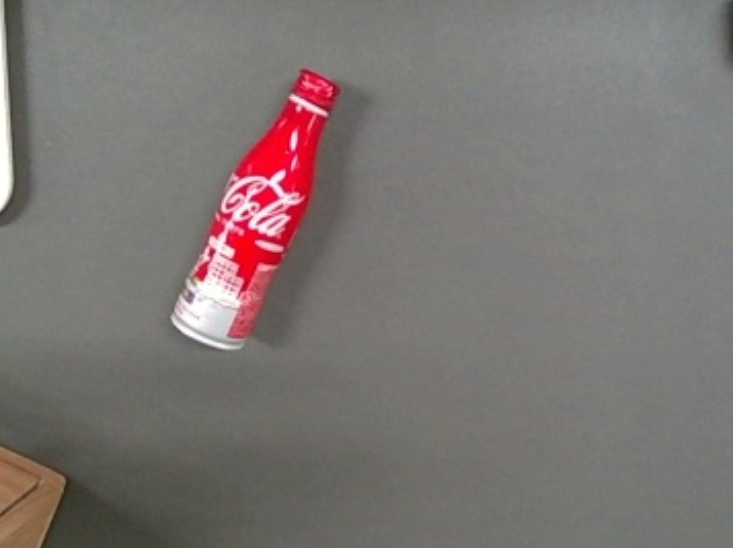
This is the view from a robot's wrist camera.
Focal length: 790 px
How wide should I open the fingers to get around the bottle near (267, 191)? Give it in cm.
4.9 centimetres
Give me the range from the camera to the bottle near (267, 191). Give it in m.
0.484 metres
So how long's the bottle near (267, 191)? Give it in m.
0.187 metres
